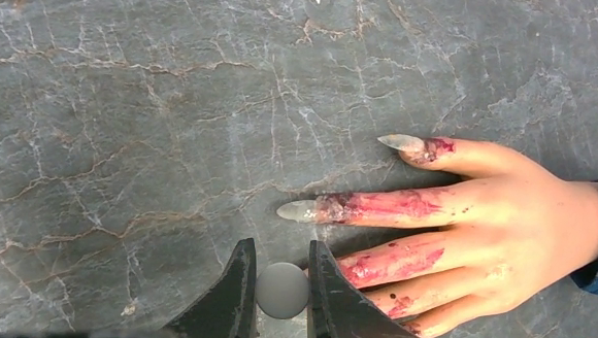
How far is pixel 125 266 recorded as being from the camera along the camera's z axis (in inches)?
5.97

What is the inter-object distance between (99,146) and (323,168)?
0.09m

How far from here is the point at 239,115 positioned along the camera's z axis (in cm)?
18.0

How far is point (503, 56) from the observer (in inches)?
10.92

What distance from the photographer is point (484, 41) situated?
0.880 ft

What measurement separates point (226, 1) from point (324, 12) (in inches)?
1.89

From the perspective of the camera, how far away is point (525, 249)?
0.21m

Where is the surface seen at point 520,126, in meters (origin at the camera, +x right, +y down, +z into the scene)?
(0.138, -0.026, 0.281)

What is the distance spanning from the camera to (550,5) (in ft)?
1.02

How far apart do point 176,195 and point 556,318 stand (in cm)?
26.5

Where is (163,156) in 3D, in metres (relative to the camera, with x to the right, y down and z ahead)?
(-0.049, -0.005, 0.162)

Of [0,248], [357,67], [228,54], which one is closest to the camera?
[0,248]

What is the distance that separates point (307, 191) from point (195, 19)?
0.08 metres

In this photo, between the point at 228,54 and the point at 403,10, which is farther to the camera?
the point at 403,10

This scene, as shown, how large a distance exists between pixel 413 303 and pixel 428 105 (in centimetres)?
10.4

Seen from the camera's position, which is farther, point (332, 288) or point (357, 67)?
point (357, 67)

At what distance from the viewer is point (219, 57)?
17.7 cm

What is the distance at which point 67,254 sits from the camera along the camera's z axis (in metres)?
0.14

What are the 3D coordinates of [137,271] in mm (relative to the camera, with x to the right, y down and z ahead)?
(-57, 36, 154)

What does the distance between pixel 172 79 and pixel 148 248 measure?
6.3 cm

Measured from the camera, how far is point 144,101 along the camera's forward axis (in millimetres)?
161

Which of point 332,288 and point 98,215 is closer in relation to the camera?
point 332,288

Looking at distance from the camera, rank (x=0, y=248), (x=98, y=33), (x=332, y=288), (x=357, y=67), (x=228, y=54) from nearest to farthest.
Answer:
1. (x=332, y=288)
2. (x=0, y=248)
3. (x=98, y=33)
4. (x=228, y=54)
5. (x=357, y=67)
